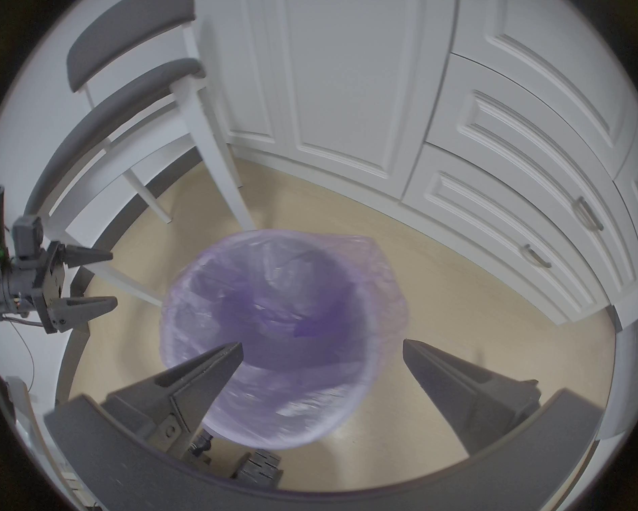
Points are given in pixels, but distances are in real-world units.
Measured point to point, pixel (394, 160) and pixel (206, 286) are 45.4 centimetres apart.
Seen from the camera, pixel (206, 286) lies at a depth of 20.4 centimetres.
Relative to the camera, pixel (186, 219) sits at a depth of 56.3 centimetres.
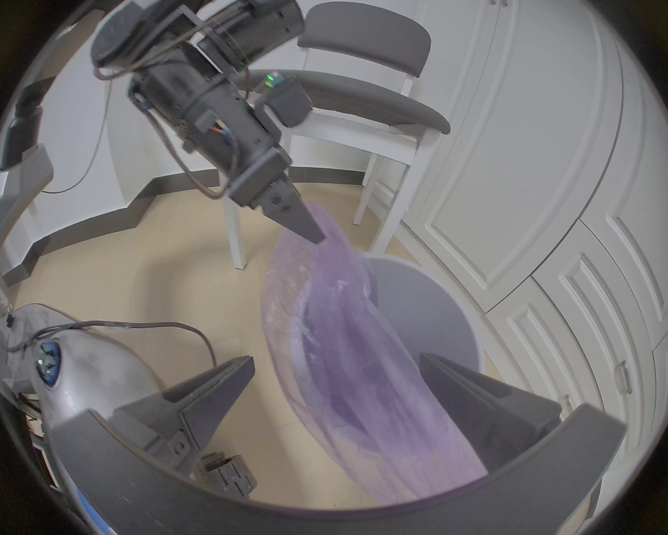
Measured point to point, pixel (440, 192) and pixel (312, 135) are 47.6 centimetres apart.
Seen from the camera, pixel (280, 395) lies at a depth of 28.8 centimetres.
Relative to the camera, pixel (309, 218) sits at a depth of 14.3 centimetres.
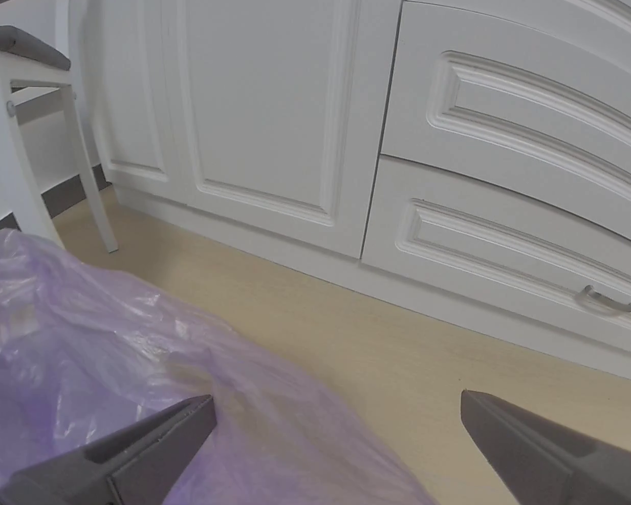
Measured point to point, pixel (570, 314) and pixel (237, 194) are 60.8 centimetres apart.
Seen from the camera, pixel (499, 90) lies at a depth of 21.9 centimetres.
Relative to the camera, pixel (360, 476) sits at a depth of 23.4 centimetres.
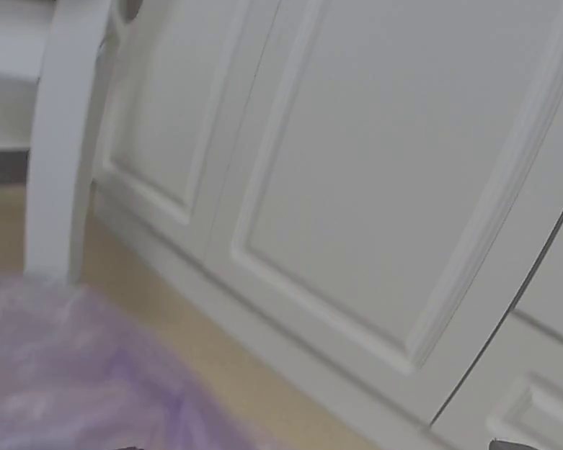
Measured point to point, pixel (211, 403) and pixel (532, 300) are 38.8 centimetres apart.
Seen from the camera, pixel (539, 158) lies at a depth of 30.0 centimetres.
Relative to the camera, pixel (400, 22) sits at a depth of 36.7 centimetres.
